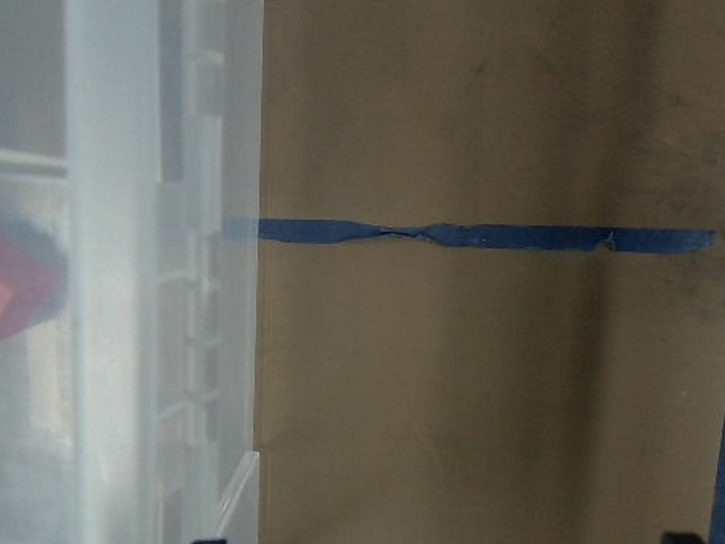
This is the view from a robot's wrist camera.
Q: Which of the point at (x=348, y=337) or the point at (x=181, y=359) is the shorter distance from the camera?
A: the point at (x=181, y=359)
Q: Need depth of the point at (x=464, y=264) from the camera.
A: about 29.4 cm
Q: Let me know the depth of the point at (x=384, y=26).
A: about 28.3 cm
